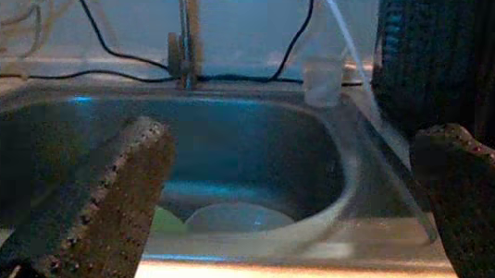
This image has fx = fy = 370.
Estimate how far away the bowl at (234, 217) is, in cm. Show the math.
Real size ≈ 14.1 cm
Endpoints: (186, 219), (285, 215)
Apparent size = √((285 − 186)² + (219 − 215)²) = 99 px
Depth = focal length × real size ÷ apparent size = 370 × 14.1 ÷ 99 = 52.7 cm
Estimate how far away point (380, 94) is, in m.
0.51
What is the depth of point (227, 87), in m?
0.65
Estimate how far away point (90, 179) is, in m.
0.07
